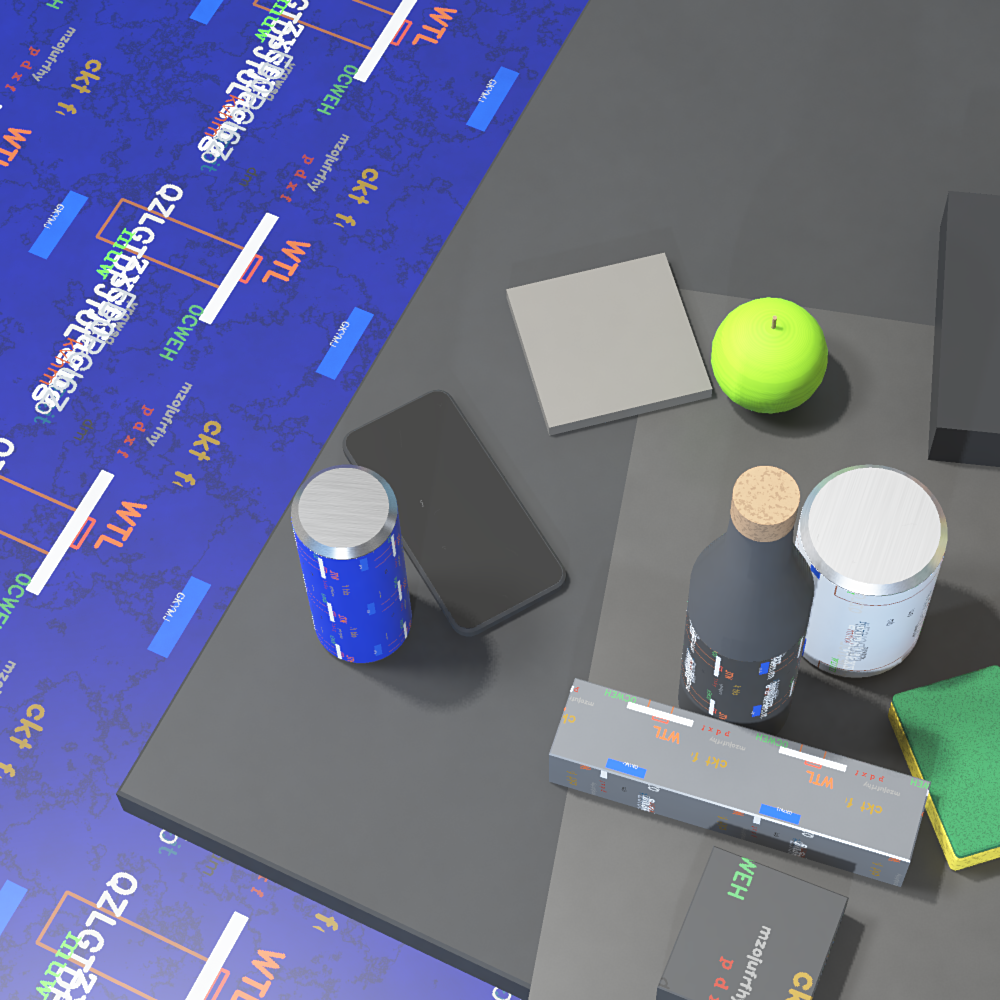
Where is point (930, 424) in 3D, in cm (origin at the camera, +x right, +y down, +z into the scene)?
(24.2, -4.2, 135.7)

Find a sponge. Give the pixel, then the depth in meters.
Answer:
(956,759), 1.241 meters

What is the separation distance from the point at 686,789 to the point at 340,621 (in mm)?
198

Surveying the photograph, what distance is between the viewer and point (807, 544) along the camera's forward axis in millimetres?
1209

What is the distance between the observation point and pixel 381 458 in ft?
4.435

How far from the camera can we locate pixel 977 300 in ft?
4.451

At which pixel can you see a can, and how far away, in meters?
(869,567), 1.199 meters

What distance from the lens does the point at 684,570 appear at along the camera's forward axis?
1.323 meters

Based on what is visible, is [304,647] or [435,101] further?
[435,101]

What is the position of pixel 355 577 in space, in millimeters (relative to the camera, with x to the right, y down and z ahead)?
(-72, 39, 1206)

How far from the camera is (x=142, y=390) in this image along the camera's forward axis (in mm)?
2390

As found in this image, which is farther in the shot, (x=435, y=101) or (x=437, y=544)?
(x=435, y=101)

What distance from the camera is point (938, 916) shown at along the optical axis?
1229mm

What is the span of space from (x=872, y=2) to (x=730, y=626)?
0.528 m

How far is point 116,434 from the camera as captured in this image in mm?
2368

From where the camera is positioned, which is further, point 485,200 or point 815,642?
point 485,200

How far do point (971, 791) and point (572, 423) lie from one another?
305mm

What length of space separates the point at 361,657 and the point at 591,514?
155 mm

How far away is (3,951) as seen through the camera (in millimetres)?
2125
